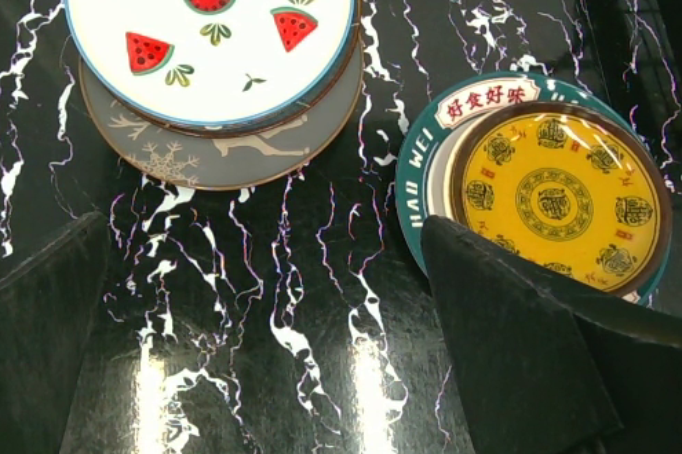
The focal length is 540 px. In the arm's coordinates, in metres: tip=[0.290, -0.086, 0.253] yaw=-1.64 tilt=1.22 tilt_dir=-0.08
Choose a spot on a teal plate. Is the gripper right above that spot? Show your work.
Teal plate: at (484, 94)
Spot straight below the gripper: (261, 307)
Error right in the picture ≈ 0.169 m
Error up in the picture ≈ 0.161 m
Picture right, in the arm's axes = (cos(yaw), sin(yaw)) = (cos(-1.64), sin(-1.64)) = (-0.069, -0.998)
Picture up, in the arm's axes = (-sin(yaw), cos(yaw)) = (0.998, -0.069)
Move = error right × picture right + error up × picture up = 0.169 × (-0.069, -0.998) + 0.161 × (0.998, -0.069) = (0.149, -0.180) m
New position = tip + move = (0.290, -0.086) + (0.149, -0.180) = (0.439, -0.266) m
Length of the move = √(0.149² + (-0.180)²) = 0.234 m
Lined up (within 0.02 m)? 0.234 ≥ 0.02, so no
